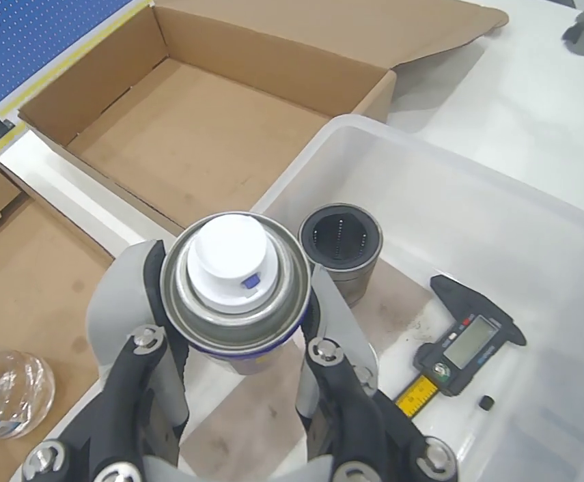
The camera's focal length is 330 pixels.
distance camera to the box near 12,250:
12 in
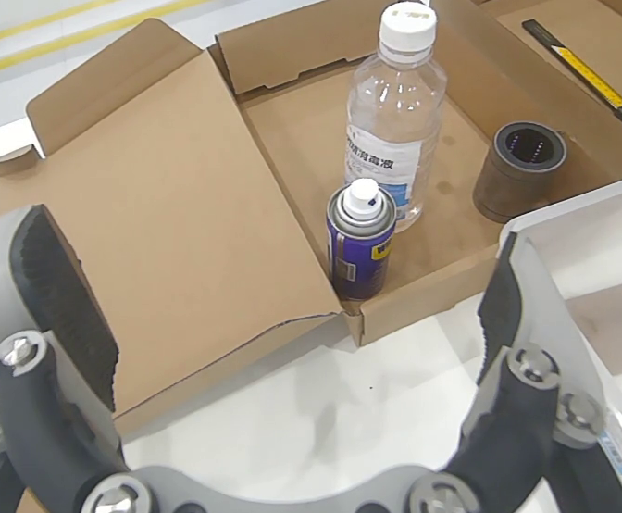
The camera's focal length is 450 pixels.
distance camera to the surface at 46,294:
4 in
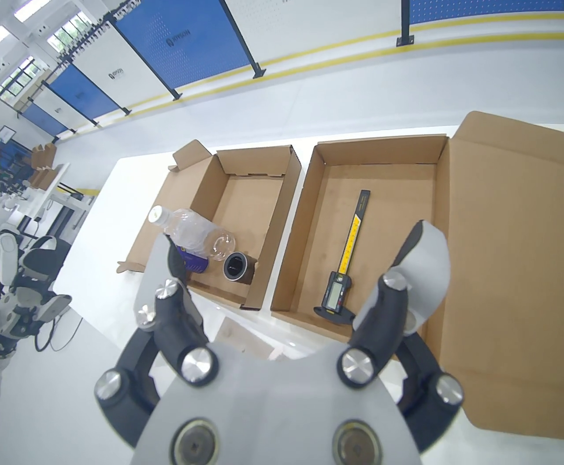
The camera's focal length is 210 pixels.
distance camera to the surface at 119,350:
57 in
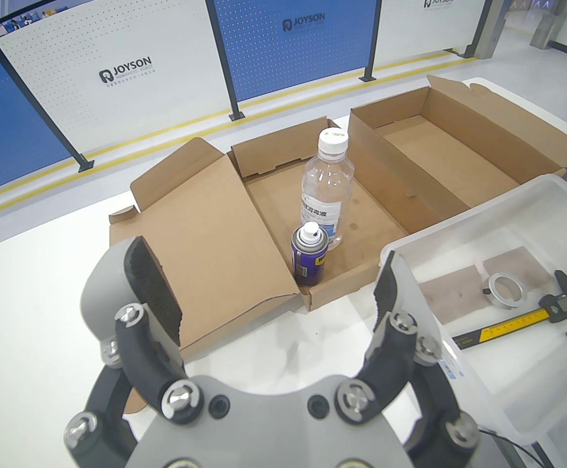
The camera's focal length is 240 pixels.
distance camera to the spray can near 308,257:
11 in
